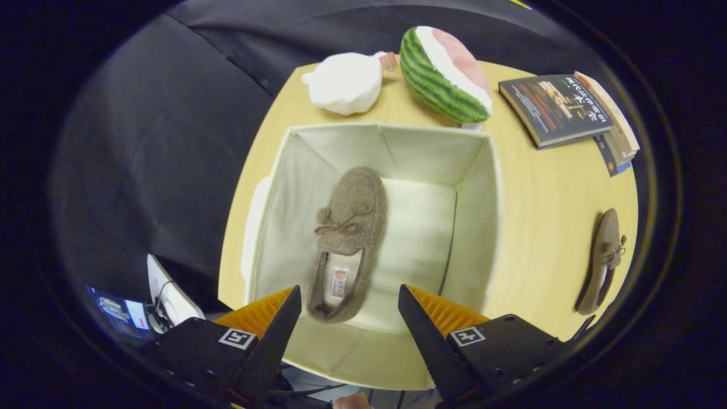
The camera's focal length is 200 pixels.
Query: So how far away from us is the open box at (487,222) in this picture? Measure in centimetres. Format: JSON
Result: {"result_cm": 13.7}
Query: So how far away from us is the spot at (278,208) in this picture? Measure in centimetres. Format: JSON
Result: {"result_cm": 18.1}
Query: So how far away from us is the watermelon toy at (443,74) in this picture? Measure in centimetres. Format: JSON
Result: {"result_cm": 22.1}
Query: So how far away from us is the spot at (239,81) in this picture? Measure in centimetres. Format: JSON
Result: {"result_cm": 54.1}
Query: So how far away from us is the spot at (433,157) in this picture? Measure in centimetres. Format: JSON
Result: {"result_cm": 20.1}
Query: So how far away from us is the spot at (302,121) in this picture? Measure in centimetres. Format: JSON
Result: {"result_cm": 40.9}
